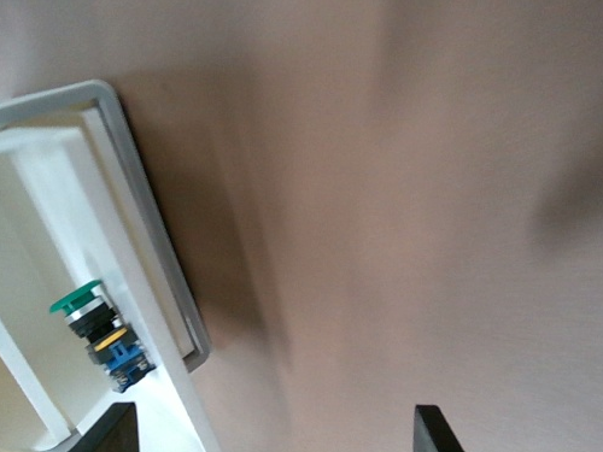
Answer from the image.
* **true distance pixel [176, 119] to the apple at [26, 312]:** no apple in view
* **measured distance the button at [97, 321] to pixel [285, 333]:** 13.3 centimeters
